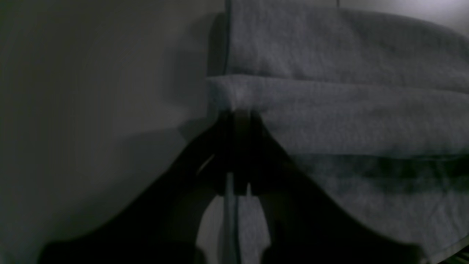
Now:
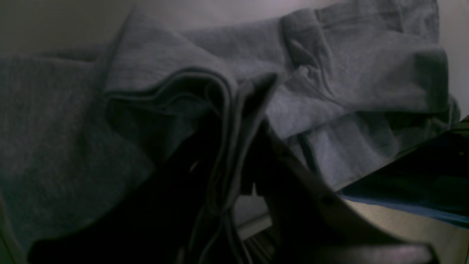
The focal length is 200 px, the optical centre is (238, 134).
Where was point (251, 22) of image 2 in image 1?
out of view
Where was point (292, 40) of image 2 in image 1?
out of view
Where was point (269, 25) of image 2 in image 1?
out of view
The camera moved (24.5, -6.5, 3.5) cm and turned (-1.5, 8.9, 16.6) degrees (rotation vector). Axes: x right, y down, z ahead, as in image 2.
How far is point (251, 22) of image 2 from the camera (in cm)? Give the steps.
Match in image 1: out of view, so can't triangulate
Estimated depth: about 21.8 cm
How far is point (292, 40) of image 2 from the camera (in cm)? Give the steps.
Match in image 1: out of view, so can't triangulate
Estimated depth: about 22.7 cm
